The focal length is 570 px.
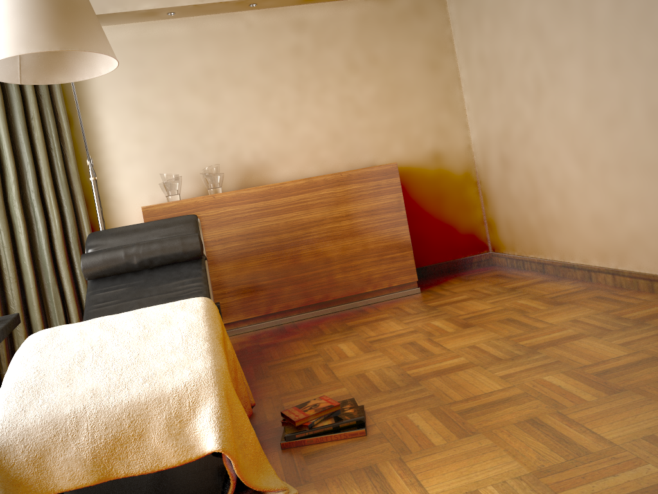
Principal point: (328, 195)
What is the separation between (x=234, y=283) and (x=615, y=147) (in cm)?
232

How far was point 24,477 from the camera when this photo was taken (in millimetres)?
1375

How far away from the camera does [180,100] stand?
3.97 m

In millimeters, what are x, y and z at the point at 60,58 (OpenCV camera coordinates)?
(-1074, -548, 2272)

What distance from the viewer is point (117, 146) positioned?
3871mm

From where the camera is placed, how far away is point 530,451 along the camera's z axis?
155cm

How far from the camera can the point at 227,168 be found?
402cm

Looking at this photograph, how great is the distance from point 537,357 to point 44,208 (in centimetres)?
287

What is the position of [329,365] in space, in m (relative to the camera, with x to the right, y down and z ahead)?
(0.00, 0.78, 2.62)

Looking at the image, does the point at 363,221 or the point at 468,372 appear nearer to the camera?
the point at 468,372

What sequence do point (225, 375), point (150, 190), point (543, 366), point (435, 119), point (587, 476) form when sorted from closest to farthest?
point (587, 476) → point (225, 375) → point (543, 366) → point (150, 190) → point (435, 119)

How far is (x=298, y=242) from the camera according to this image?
3.67 meters

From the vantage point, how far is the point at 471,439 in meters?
1.67

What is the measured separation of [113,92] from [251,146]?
1.00 metres

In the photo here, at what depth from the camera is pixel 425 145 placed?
4340 millimetres

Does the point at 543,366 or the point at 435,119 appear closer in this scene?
the point at 543,366

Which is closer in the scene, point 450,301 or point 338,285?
point 450,301

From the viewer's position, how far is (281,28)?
4131 mm

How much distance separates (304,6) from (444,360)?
111 inches

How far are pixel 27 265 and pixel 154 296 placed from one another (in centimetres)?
113

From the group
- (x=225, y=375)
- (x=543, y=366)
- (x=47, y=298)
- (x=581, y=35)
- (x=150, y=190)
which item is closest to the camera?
(x=225, y=375)

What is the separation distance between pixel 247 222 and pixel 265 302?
20.6 inches

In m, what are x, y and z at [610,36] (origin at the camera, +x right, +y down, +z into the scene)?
(1.40, -0.79, 2.83)
